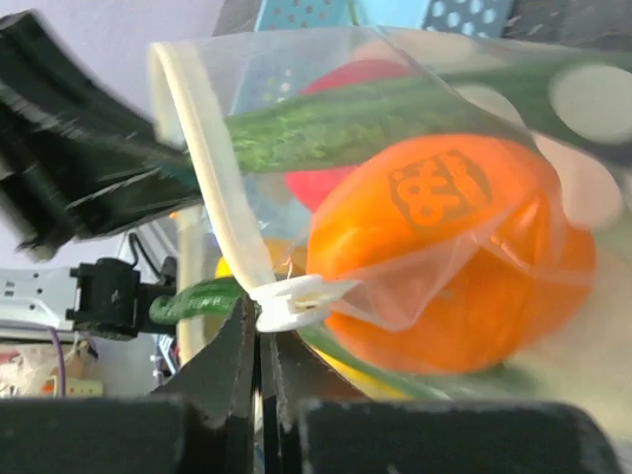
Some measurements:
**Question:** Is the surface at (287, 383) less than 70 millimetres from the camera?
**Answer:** No.

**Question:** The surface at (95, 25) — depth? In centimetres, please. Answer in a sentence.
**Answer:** In this image, the depth of the surface at (95, 25) is roughly 72.0 centimetres.

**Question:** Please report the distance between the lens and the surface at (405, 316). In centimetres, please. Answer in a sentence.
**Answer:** The camera sees the surface at (405, 316) at a depth of 12.8 centimetres.

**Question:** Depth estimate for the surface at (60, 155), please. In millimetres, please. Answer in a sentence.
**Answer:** The surface at (60, 155) appears at a camera distance of 224 millimetres.

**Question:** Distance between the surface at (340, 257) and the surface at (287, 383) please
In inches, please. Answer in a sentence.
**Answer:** The surface at (287, 383) lies at a distance from the surface at (340, 257) of about 1.8 inches.

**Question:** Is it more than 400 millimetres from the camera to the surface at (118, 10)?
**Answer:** Yes.

